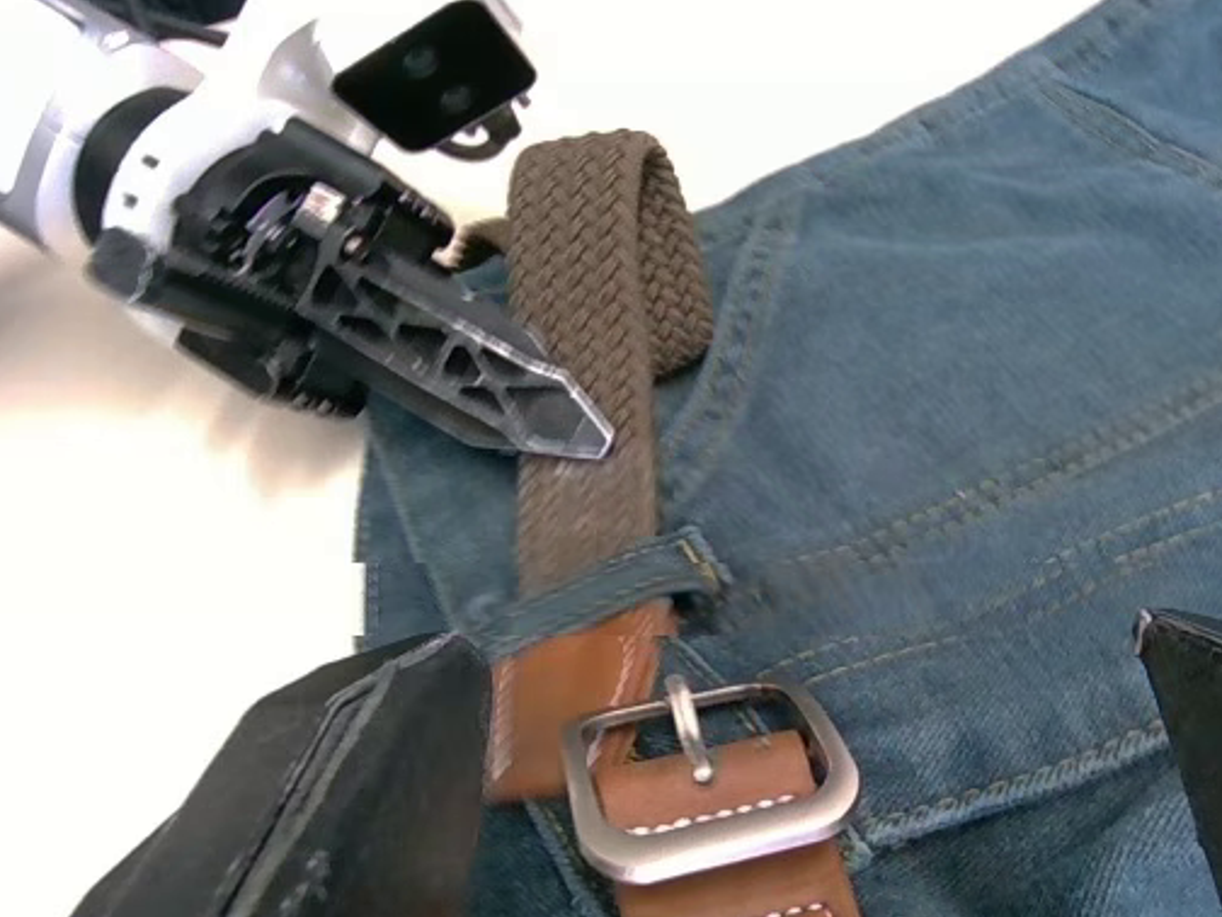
**quick one: x, y, z of the silver buckle from the camera in centimeters? axes x right, y down, z forward.**
[-1.4, 3.8, 12.7]

